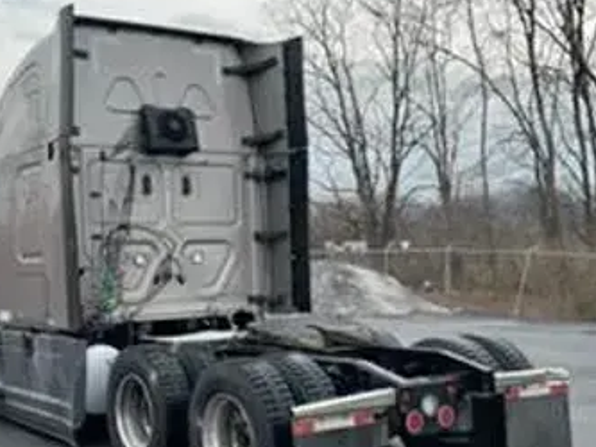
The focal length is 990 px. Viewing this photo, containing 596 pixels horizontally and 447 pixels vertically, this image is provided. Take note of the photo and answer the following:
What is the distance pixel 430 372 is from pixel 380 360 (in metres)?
0.33

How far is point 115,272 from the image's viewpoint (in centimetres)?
758

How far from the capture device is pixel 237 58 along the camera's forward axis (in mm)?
8430

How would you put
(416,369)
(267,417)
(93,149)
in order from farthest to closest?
(93,149), (416,369), (267,417)

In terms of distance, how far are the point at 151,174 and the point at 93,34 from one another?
1.18 metres

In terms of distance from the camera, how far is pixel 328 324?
6.76 m

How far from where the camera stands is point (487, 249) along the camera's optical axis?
29.5 metres

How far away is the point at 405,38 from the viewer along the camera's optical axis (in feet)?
136

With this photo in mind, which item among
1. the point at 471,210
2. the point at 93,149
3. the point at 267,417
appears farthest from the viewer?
the point at 471,210

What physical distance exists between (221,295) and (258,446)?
10.4 feet

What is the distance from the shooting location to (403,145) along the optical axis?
139 feet

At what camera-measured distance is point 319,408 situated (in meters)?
4.96

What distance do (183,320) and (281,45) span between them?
241cm

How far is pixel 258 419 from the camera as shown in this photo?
513 centimetres

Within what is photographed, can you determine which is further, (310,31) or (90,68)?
(310,31)

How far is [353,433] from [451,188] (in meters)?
36.3

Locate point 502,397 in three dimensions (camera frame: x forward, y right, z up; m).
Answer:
(5.75, 1.17, -1.01)

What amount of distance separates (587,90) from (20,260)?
27.4 metres

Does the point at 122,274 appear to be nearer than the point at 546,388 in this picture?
No

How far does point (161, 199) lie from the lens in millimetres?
7877

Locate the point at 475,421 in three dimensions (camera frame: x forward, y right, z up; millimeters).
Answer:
(5815, 1032, -1157)

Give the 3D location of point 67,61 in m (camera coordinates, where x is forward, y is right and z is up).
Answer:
(7.10, -1.68, 1.18)

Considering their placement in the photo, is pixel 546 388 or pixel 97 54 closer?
pixel 546 388
